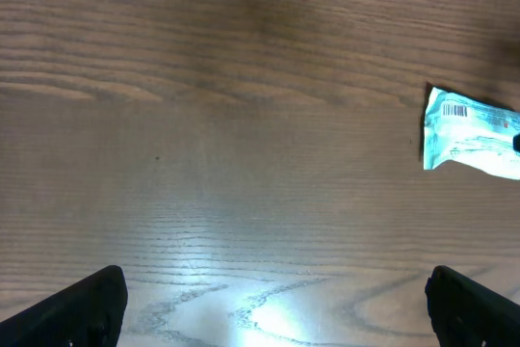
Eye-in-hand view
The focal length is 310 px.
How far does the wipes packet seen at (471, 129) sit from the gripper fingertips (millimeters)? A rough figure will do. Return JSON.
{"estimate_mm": 344}
